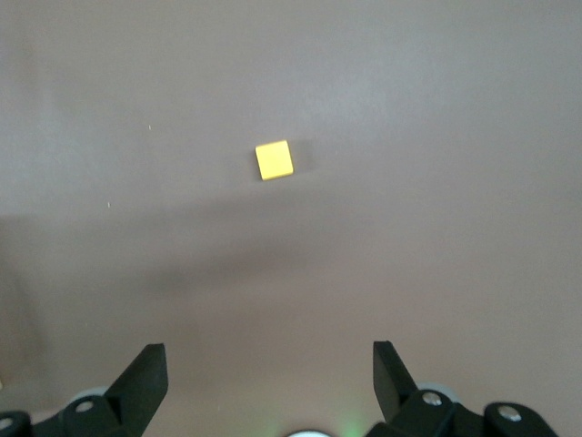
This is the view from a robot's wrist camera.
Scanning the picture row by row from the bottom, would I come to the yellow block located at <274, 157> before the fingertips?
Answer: No
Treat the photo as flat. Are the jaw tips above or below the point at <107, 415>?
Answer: Above
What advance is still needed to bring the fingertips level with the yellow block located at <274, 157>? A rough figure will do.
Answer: About 40 cm
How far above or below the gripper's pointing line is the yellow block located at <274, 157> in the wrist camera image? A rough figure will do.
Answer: 11 cm up
